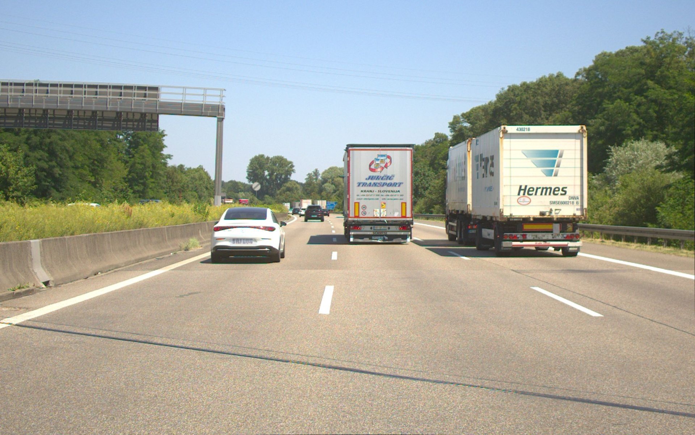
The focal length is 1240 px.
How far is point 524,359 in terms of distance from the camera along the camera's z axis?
12178 mm

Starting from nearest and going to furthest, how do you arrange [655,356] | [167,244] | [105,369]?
[105,369], [655,356], [167,244]

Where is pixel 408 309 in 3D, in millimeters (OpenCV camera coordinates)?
(894, 1349, 17568)

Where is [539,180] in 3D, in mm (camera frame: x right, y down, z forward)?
(5471, -910, 34886)

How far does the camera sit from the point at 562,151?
34.9m

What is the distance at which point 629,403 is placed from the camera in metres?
9.47

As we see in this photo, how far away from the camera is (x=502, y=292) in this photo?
827 inches

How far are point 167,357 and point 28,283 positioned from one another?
9093 mm

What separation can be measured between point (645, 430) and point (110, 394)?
4.13 m

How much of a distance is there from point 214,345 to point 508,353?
3063mm

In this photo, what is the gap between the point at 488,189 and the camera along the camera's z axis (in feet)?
137

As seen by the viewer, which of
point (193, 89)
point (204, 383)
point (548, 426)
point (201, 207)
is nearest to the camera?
point (548, 426)

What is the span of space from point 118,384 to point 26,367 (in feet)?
4.31

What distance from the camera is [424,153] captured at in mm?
47026

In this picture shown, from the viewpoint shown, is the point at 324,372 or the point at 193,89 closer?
the point at 324,372

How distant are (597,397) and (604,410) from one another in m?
0.58

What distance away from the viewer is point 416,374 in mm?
10939

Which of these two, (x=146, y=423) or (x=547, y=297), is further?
(x=547, y=297)

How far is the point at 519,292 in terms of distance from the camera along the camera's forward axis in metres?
21.0

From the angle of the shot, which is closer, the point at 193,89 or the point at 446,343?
the point at 446,343

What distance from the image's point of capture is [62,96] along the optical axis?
75.2 m

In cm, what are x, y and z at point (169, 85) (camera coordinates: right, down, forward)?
(-1080, -781, 7614)

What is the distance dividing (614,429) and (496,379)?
243 centimetres
